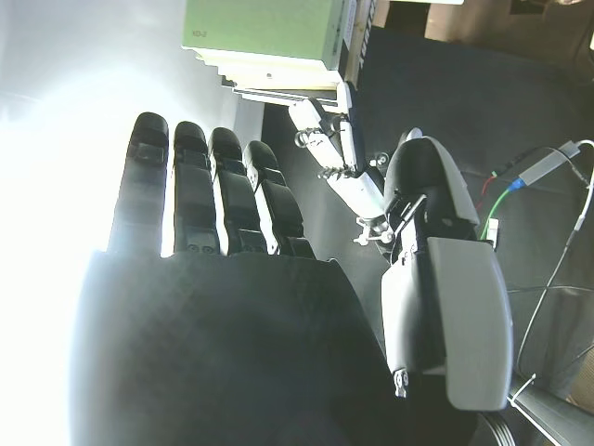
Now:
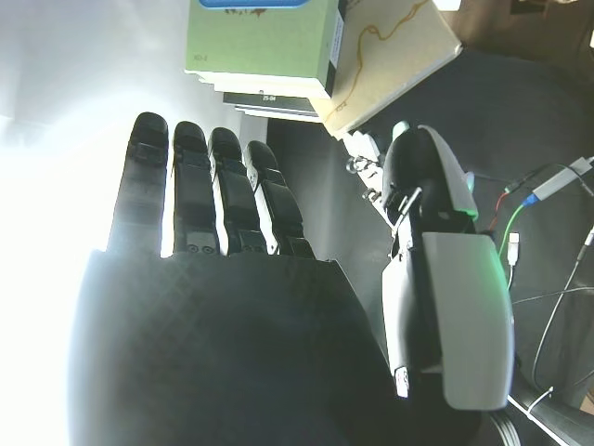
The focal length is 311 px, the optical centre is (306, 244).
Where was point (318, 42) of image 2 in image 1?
[324, 22]
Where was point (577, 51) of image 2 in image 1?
[576, 52]
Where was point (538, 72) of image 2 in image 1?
[536, 71]
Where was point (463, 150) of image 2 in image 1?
[459, 146]
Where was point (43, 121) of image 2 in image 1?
[30, 95]
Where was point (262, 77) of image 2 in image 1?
[263, 57]
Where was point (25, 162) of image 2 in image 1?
[10, 137]
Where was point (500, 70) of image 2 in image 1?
[499, 67]
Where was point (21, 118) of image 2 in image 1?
[9, 91]
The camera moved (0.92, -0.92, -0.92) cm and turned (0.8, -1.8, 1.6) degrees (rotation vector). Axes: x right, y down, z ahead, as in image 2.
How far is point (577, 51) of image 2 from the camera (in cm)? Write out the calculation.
Match in image 1: (576, 52)
Lens distortion: too large to triangulate
Depth ≈ 70.1 cm
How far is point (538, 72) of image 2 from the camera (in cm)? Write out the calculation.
Match in image 1: (536, 71)
Lens distortion: too large to triangulate
Depth ≈ 79.8 cm
